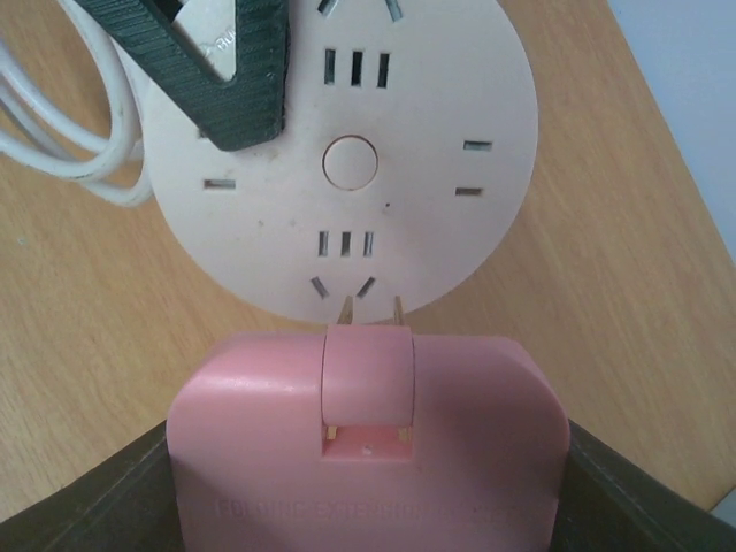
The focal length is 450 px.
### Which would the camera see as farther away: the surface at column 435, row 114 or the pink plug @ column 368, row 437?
That would be the surface at column 435, row 114.

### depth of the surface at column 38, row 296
It's about 21.0 centimetres away.

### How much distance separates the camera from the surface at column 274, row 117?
Close to 10.1 centimetres.

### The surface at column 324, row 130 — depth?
10.9 centimetres or so.

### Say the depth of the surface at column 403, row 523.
7.2 centimetres from the camera.

